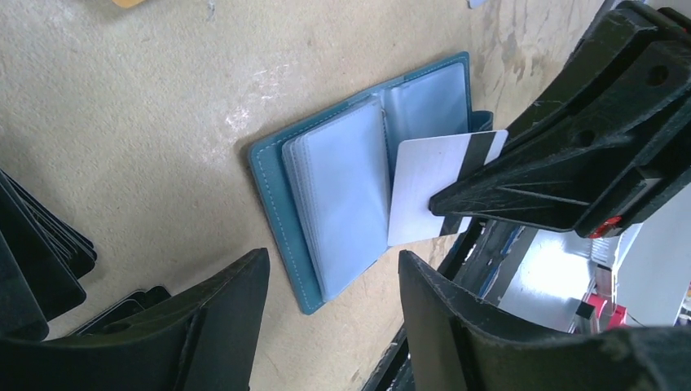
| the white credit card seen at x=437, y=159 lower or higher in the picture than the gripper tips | higher |
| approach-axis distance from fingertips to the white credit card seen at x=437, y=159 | 5.0 centimetres |
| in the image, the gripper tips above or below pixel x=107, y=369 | above |
